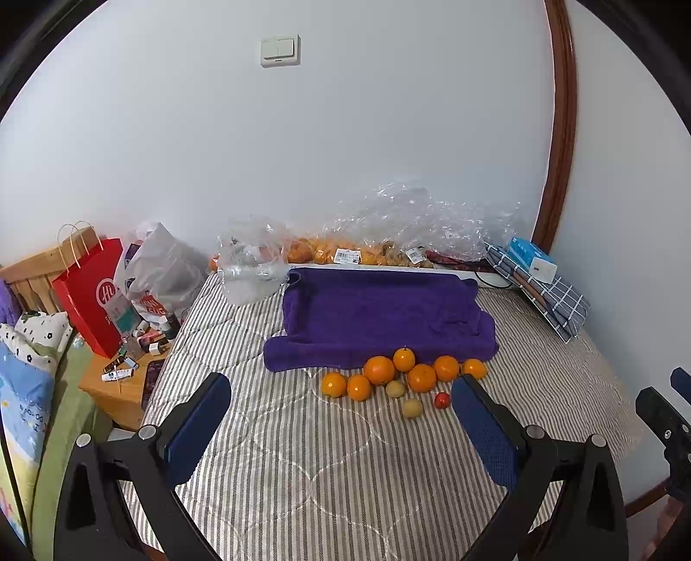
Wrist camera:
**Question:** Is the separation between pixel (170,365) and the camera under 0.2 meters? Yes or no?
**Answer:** No.

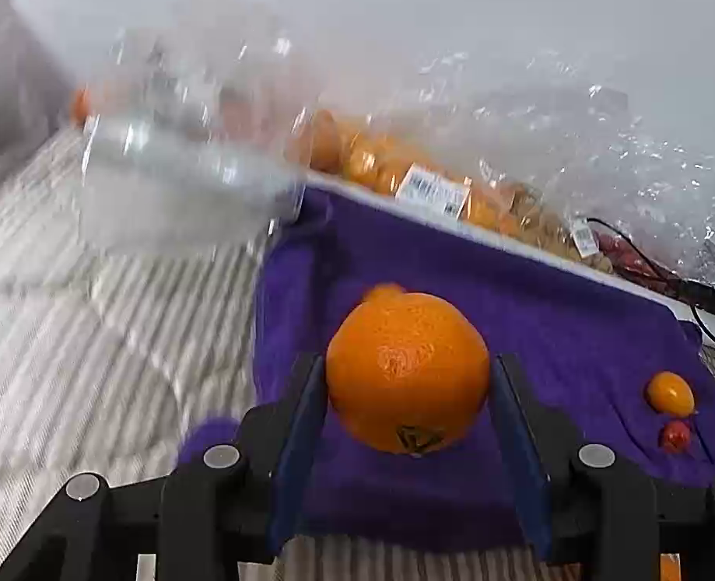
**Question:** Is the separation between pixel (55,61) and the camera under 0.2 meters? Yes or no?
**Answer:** No.

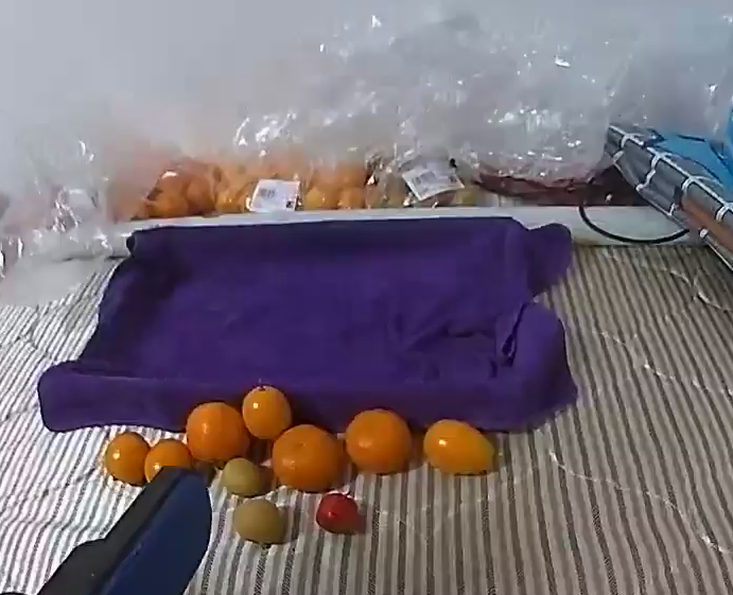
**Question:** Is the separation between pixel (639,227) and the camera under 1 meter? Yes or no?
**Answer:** Yes.

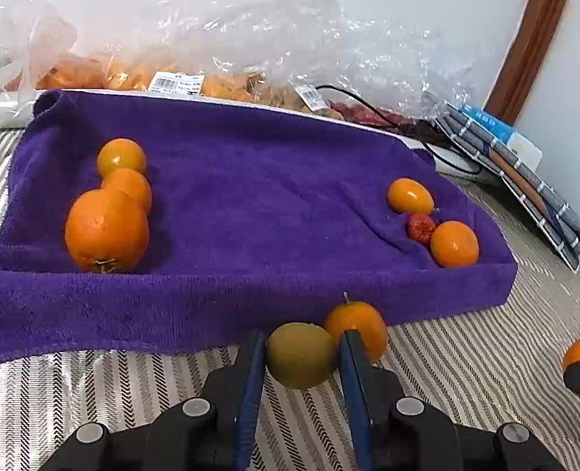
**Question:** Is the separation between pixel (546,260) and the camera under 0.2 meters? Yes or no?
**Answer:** No.

